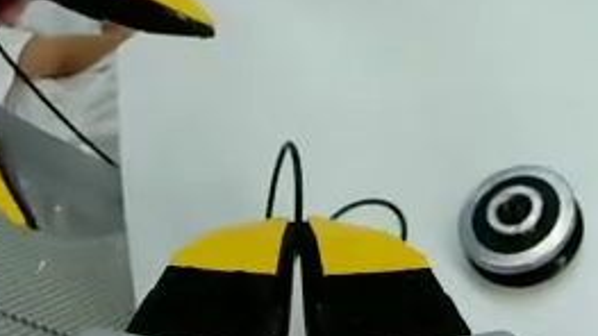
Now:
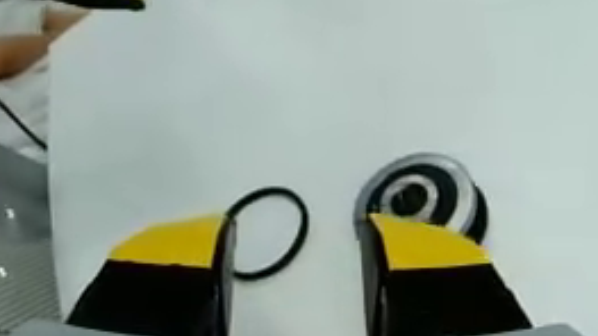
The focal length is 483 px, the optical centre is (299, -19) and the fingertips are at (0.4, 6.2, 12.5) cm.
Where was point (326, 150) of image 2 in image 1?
[420, 162]
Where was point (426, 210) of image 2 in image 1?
[529, 220]
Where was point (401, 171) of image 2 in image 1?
[506, 181]
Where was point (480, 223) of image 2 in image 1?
[577, 237]
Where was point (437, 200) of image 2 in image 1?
[541, 212]
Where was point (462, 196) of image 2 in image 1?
[564, 209]
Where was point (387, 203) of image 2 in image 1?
[493, 213]
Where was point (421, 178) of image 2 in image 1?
[527, 189]
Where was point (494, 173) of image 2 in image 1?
[587, 187]
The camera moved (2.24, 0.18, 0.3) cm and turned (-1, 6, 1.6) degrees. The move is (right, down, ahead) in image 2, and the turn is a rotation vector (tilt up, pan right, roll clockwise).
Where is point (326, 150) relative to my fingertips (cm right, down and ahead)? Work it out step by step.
Match in image 1: (420, 162)
Lens distortion: too large to triangulate
Estimated depth ~ 20.5 cm
Right of the camera ~ 1.2 cm
Down from the camera ~ 7.6 cm
From the fingertips = (right, down, depth) - fingertips = (1.2, 7.6, 20.5) - (0.4, 6.2, 12.5) = (0.8, 1.4, 8.0) cm
If I closed now, would that point be between the fingertips? no
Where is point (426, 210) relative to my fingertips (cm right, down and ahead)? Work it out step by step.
Match in image 1: (529, 220)
Lens distortion: too large to triangulate
Estimated depth ~ 13.5 cm
Right of the camera ~ 4.0 cm
Down from the camera ~ 7.2 cm
From the fingertips = (right, down, depth) - fingertips = (4.0, 7.2, 13.5) - (0.4, 6.2, 12.5) = (3.6, 1.0, 1.0) cm
If I closed now, would that point be between the fingertips? maybe
